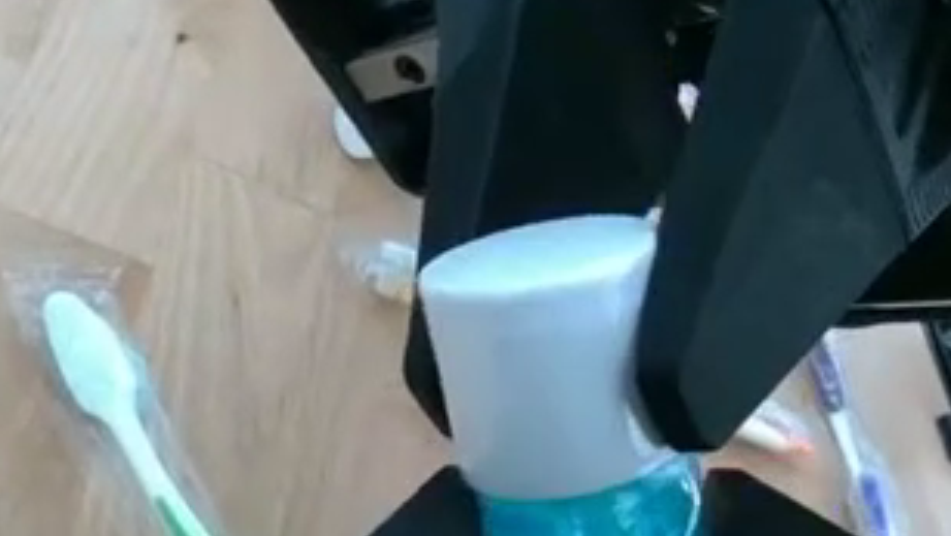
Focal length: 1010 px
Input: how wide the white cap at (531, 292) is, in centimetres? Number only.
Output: 1.7
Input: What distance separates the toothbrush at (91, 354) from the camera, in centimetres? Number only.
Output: 21.9
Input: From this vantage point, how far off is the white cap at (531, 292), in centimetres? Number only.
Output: 8.4
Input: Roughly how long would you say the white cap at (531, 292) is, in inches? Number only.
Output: 1.0
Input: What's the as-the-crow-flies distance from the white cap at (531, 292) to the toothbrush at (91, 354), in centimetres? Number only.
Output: 16.4
